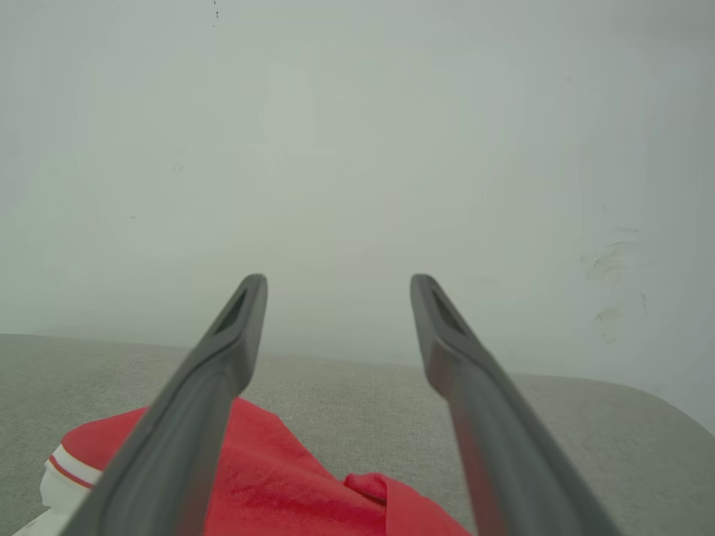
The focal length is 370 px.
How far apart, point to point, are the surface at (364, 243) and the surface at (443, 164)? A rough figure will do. approx. 7 inches
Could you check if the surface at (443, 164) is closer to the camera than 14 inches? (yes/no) no
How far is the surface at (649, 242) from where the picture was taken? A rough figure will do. approx. 23 inches
